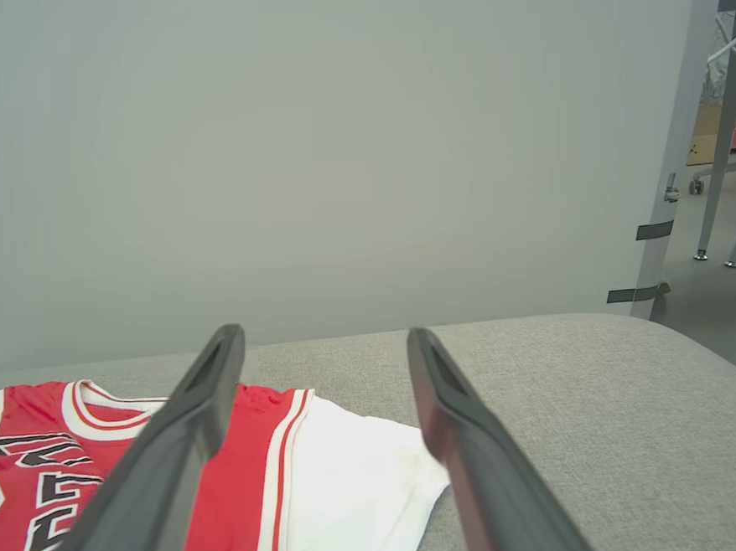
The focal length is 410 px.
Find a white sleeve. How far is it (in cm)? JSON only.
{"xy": [369, 478], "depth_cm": 25.4}
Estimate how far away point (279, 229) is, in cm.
59.0
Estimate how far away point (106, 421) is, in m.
0.333
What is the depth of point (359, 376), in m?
0.364
